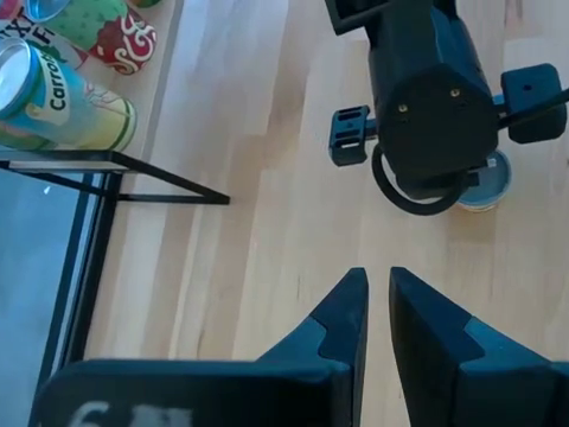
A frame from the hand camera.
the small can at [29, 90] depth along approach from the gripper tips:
21.2 cm
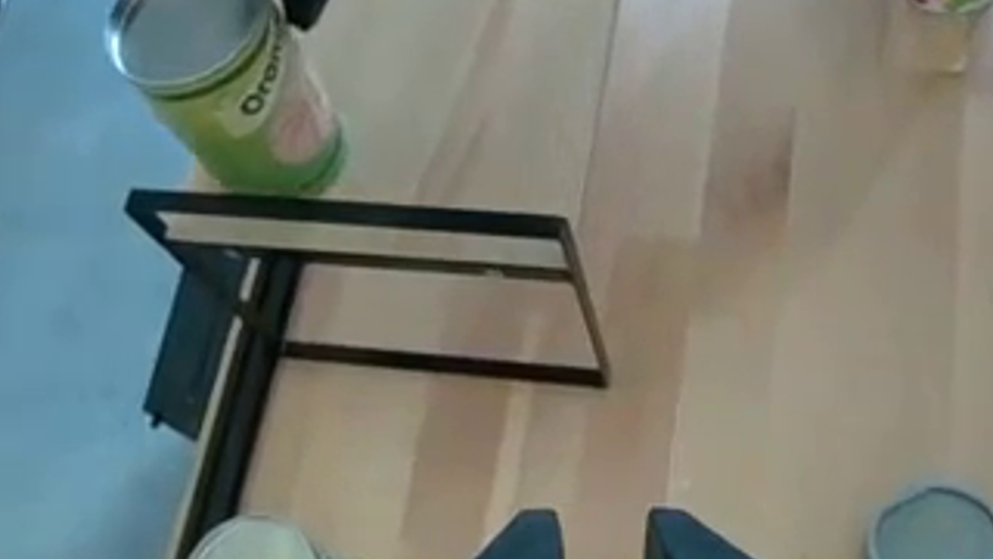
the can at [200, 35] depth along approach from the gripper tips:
32.3 cm
